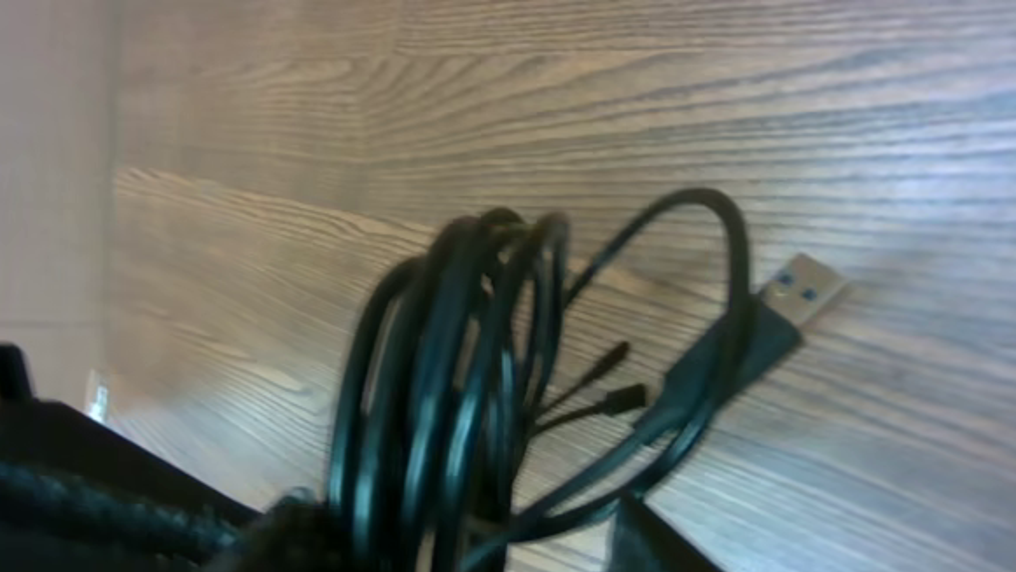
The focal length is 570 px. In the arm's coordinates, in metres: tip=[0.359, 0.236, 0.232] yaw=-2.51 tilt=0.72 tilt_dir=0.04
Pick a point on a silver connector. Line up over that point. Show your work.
Silver connector: at (805, 286)
Where the gripper would land: (474, 520)
Gap right in the image ≈ 0.023 m
Gap up in the image ≈ 0.039 m
Image right, in the arm's axes = (cos(yaw), sin(yaw)) = (cos(-2.51), sin(-2.51)) = (-0.807, -0.590)
Image up, in the arm's axes = (-sin(yaw), cos(yaw)) = (0.590, -0.807)
Move = gap right × image right + gap up × image up = 0.023 × (-0.807, -0.590) + 0.039 × (0.590, -0.807) = (0.004, -0.045) m
New position = tip + move = (0.359, 0.236) + (0.004, -0.045) = (0.363, 0.191) m
Length of the move = √(0.004² + (-0.045)²) = 0.045 m
Already lined up (within 0.02 m)? 0.045 ≥ 0.02, so no
